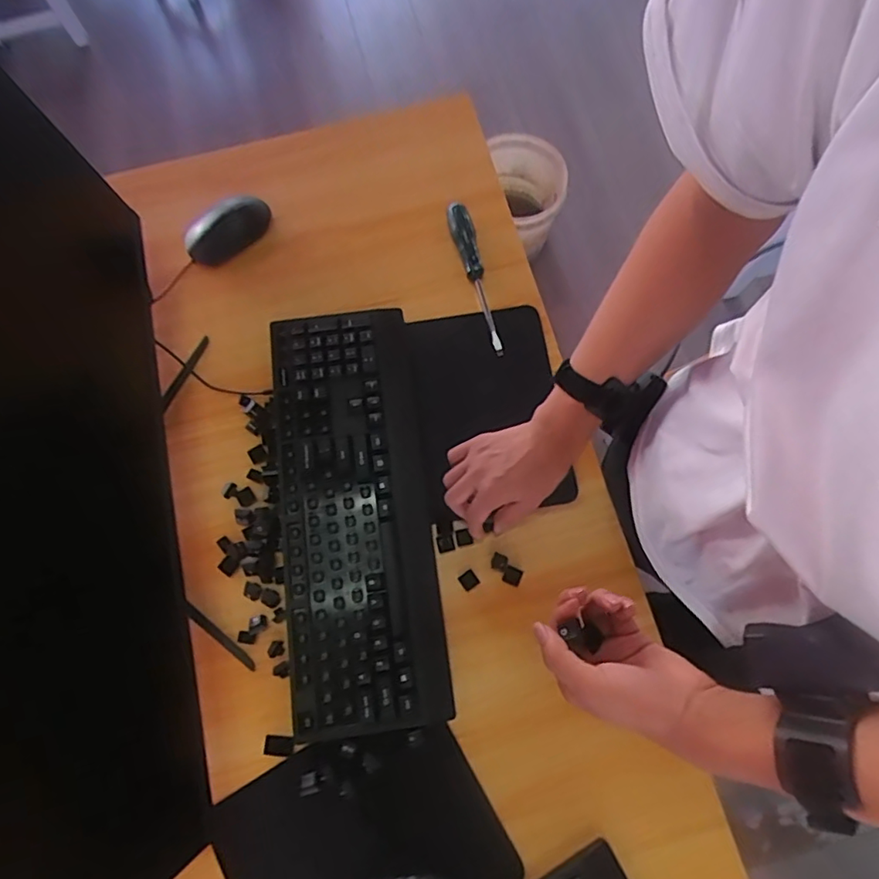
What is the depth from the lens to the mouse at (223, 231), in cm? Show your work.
Edges: (189, 257), (267, 203)
True span across the view ~ 11.8 cm
Apparent span = sqrt((267 - 189)**2 + (257 - 203)**2) = 95 px
Focal length ~ 560 px
Depth = focal length * true span / apparent span = 560 * 11.8 / 95 = 69.6 cm
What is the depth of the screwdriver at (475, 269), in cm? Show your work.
Edges: (451, 203), (502, 355)
True span across the view ~ 19.2 cm
Apparent span = sqrt((502 - 451)**2 + (355 - 203)**2) = 160 px
Depth = focal length * true span / apparent span = 560 * 19.2 / 160 = 67.2 cm
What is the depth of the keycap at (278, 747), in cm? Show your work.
Edges: (263, 746), (294, 746)
True span across the view ~ 3.0 cm
Apparent span = 294 - 263 = 31 px
Depth = focal length * true span / apparent span = 560 * 3.0 / 31 = 54.2 cm
